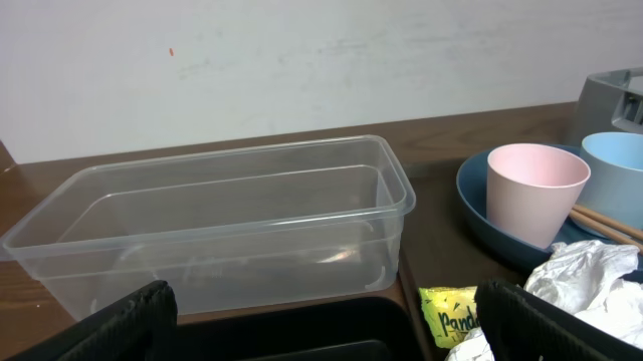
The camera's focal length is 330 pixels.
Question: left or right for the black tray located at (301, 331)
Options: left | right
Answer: left

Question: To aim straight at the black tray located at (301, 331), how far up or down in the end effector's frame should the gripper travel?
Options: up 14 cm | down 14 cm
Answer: down 14 cm

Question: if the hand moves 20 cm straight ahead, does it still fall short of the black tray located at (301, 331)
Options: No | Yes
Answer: No

